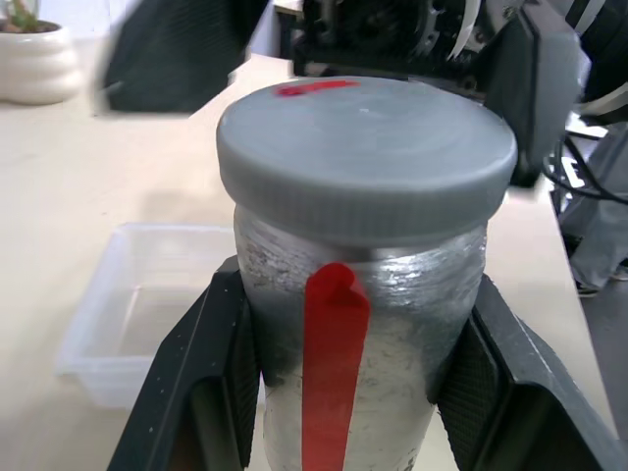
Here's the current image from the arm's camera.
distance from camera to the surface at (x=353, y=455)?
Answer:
roughly 0.079 meters
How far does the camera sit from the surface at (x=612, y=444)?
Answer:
roughly 0.054 meters
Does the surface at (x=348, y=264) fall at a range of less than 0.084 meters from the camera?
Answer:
yes
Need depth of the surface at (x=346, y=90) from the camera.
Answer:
roughly 0.077 meters
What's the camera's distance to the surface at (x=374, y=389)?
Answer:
roughly 0.068 meters
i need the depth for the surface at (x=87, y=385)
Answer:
roughly 0.170 meters
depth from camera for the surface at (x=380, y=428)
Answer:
roughly 0.074 meters
